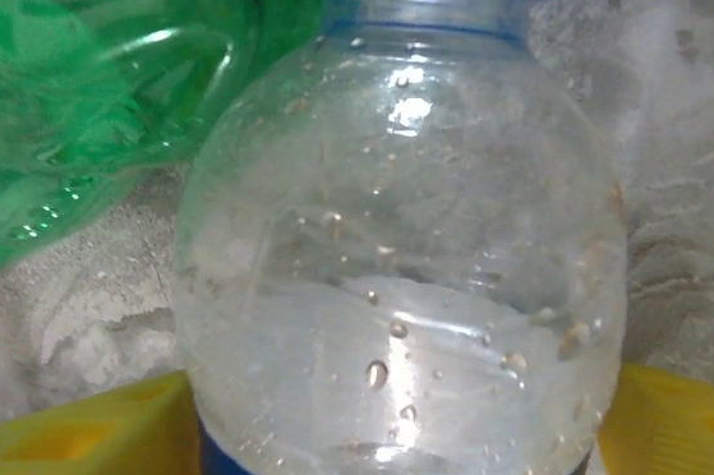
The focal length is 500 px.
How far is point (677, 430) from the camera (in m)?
0.067
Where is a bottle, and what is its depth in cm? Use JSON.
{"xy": [399, 290], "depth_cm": 5.9}
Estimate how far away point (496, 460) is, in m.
0.061
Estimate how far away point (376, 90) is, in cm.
6.2
